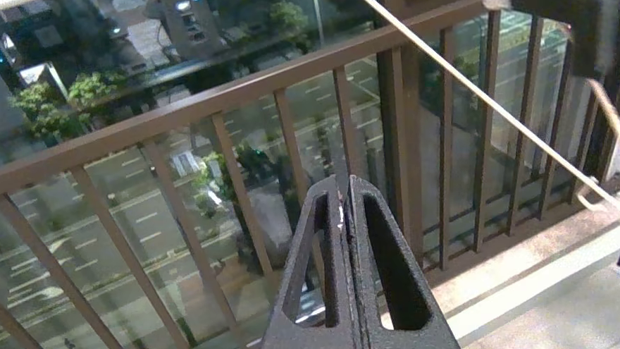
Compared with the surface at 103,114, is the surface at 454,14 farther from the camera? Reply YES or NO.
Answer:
YES
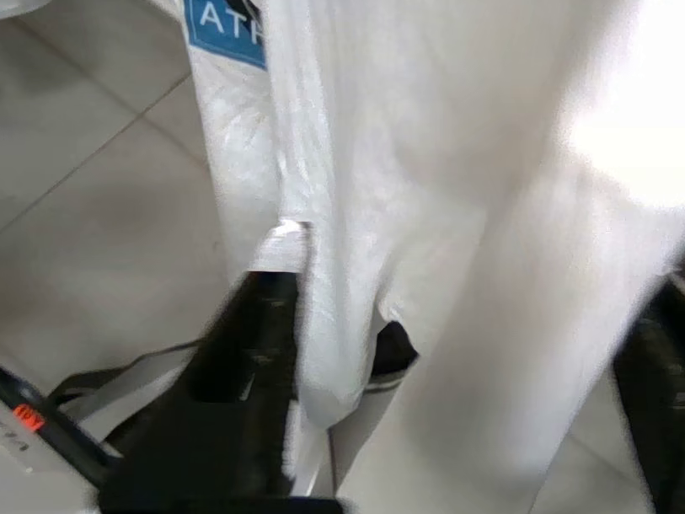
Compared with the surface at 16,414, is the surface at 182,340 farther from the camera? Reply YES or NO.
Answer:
YES
